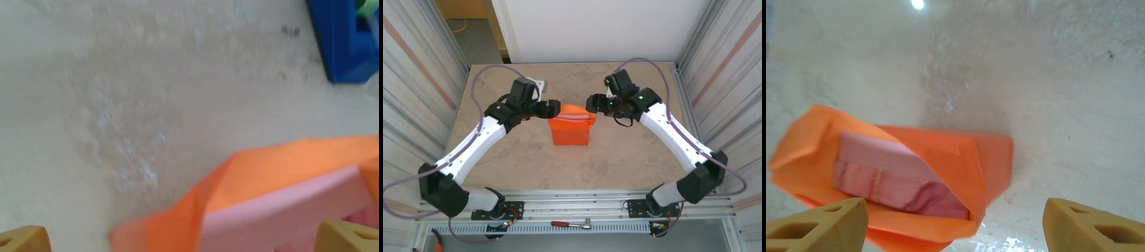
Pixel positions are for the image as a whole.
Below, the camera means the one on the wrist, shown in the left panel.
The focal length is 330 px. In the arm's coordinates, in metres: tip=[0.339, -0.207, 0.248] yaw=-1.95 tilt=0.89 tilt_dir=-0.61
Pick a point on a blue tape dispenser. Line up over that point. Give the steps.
Blue tape dispenser: pixel (349, 20)
Going straight down, the gripper lands at: (108, 250)
Offset right in the image: about 0.264 m
Offset up in the image: about 0.267 m
Image right, in the arm's axes = (cos(yaw), sin(yaw)) = (cos(-1.95), sin(-1.95)) = (-0.370, -0.929)
Image up, in the arm's axes = (-sin(yaw), cos(yaw)) = (0.929, -0.370)
Move = offset right * image right + offset up * image up = 0.264 * (-0.370, -0.929) + 0.267 * (0.929, -0.370) = (0.150, -0.344) m
New position = tip + move = (0.339, -0.207) + (0.150, -0.344) = (0.489, -0.551) m
Distance to move = sqrt(0.150^2 + (-0.344)^2) = 0.375 m
Lined up already (within 0.02 m)? 0.375 >= 0.02, so no
